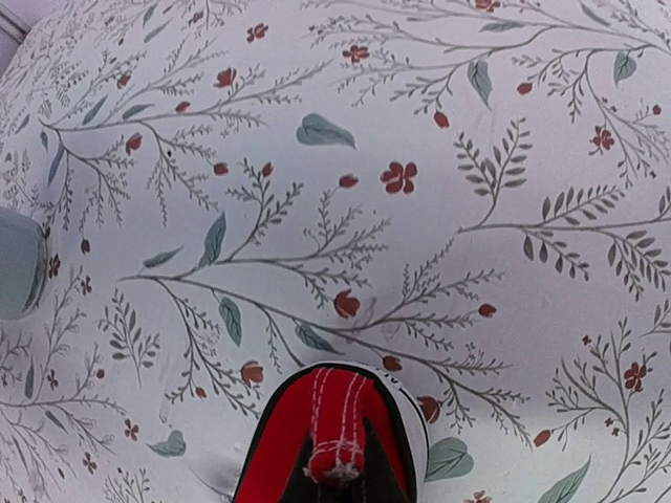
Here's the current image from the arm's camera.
Query: What distance is pixel (511,477) from the camera at?
Options: 11.6 cm | 5.4 cm | 24.9 cm
Result: 11.6 cm
Query: How far back from the lens is pixel (610,91)?
Options: 9.2 cm | 14.1 cm
Result: 14.1 cm
Query: Find the distance between pixel (379,230) and the camera.
Options: 5.0 cm | 7.2 cm | 15.2 cm | 10.5 cm
Result: 15.2 cm
Query: Compared with pixel (346,258), is pixel (101,328) farther from the camera?
Options: Yes | No
Result: Yes
Query: What is the direct line distance between pixel (610,91) and pixel (101,328)?
Options: 16.9 cm | 59.5 cm | 31.8 cm | 111.6 cm
Result: 31.8 cm
Query: Compute the depth of pixel (555,282) in camera coordinates.
Options: 21.6 cm | 7.9 cm | 13.1 cm
Result: 13.1 cm
Query: What's the 3D distance pixel (527,301) to pixel (511,477)?
Options: 12.5 cm | 20.7 cm | 7.6 cm | 4.6 cm
Result: 7.6 cm
